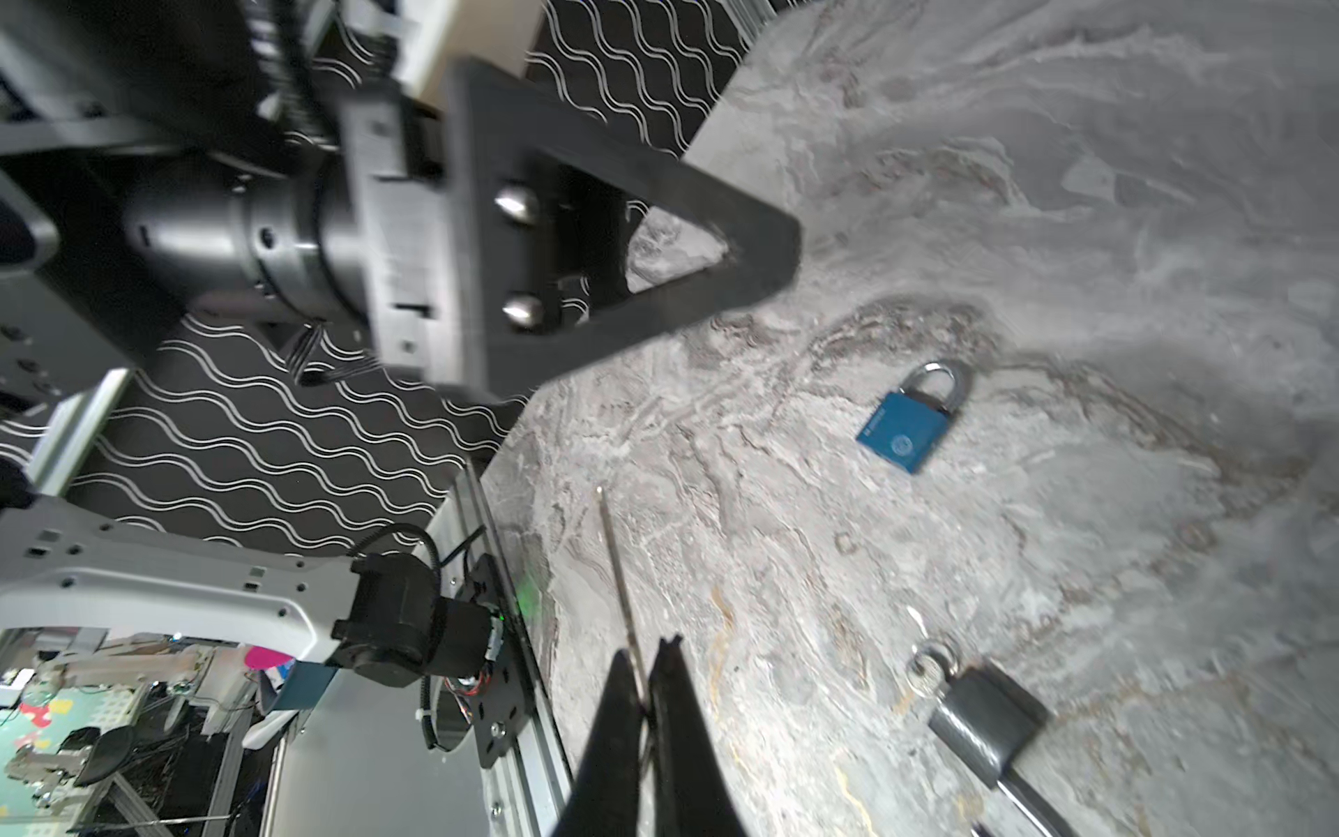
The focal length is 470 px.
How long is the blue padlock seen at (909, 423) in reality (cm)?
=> approx. 6.7 centimetres
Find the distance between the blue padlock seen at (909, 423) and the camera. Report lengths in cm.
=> approx. 26.1 centimetres
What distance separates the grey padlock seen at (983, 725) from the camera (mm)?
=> approx. 191 millimetres
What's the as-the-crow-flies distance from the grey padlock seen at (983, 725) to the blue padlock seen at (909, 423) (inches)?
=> approx. 5.2 inches
